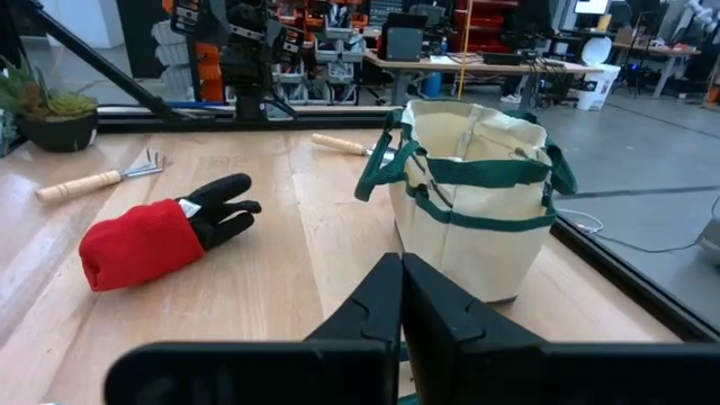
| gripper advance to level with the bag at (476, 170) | 15.3 cm |
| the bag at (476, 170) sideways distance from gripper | right 7.0 cm |
